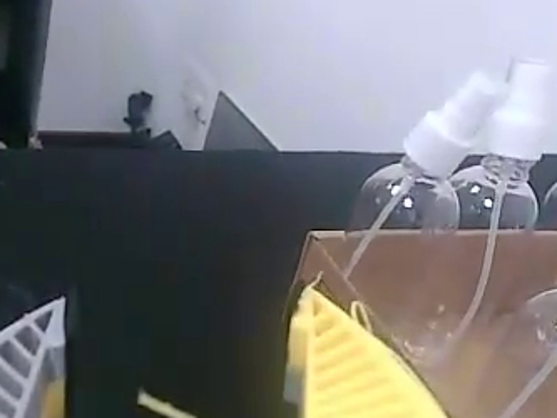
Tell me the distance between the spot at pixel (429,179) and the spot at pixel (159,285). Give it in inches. Approximately 5.9 inches
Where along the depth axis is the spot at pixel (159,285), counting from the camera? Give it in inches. Approximately 15.6 inches
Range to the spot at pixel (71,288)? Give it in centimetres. Approximately 37.5 centimetres
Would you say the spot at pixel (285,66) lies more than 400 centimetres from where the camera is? No
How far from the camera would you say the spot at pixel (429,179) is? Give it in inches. Approximately 12.9 inches
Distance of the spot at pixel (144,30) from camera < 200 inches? Yes
